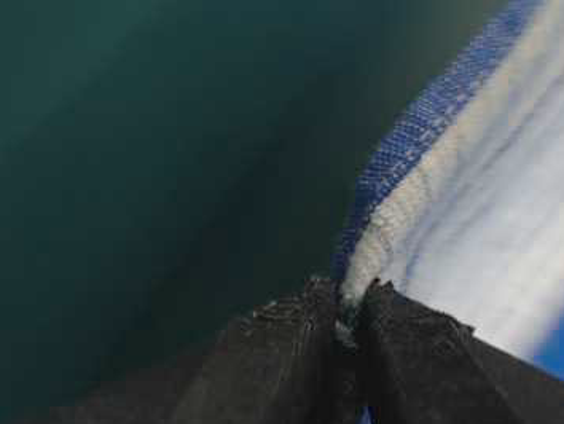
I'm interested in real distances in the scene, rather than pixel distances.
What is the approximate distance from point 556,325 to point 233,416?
0.33m

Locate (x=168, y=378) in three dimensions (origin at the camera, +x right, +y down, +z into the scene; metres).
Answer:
(-0.012, 0.018, 0.108)

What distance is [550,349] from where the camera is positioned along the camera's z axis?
0.40 metres

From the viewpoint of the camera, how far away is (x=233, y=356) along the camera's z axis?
0.388 ft

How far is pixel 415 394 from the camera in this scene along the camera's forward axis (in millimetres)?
107

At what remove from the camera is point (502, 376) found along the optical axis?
0.11 meters

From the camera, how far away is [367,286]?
15.7 cm

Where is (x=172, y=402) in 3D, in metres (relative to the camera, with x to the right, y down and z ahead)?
(-0.012, 0.020, 0.107)

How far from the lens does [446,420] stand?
9.9cm

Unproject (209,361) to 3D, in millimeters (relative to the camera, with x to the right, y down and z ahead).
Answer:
(-8, 17, 118)

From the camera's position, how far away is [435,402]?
0.10 m

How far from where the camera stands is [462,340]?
0.13 metres

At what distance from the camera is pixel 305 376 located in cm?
12.9
